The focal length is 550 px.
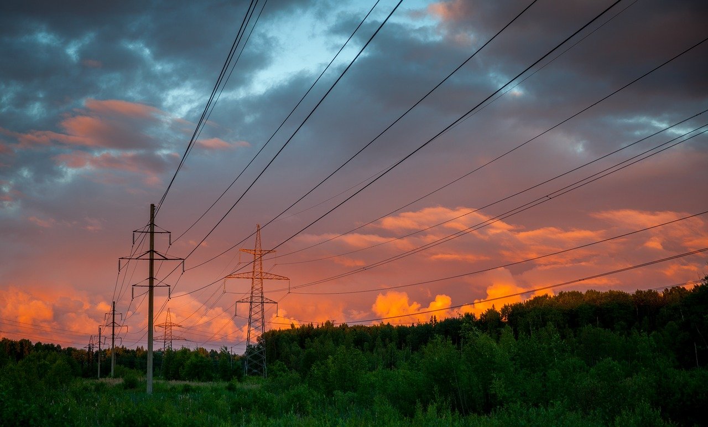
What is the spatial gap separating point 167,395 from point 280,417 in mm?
21648

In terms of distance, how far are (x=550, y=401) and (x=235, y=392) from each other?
32.4m

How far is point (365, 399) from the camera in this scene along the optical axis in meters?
39.2

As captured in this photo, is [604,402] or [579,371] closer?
[604,402]

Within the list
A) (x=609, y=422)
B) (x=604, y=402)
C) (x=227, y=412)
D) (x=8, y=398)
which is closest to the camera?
(x=8, y=398)

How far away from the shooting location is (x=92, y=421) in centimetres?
2767

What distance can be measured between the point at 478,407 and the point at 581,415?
978 cm

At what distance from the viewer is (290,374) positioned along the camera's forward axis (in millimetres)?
51406

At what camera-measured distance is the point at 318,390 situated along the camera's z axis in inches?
1800

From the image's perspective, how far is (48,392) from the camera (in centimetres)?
4941

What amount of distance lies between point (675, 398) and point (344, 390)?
26207 mm

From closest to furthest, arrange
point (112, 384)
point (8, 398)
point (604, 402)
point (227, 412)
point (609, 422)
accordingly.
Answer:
1. point (8, 398)
2. point (609, 422)
3. point (604, 402)
4. point (227, 412)
5. point (112, 384)

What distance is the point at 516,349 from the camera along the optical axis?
3462cm

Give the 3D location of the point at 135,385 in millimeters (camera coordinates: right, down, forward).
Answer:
(-23462, 18436, 58781)

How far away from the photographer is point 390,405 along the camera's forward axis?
30.2m

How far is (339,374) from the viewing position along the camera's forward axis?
150 feet

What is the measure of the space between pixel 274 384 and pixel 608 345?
51.6m

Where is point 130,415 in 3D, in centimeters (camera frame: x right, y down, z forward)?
(-842, 757, 2056)

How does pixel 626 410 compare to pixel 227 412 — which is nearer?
pixel 626 410

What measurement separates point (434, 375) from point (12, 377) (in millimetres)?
37909

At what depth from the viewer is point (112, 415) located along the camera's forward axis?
29.1m

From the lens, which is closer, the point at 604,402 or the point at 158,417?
the point at 158,417

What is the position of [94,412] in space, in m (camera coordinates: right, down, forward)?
(-15.65, 12.00, 32.94)
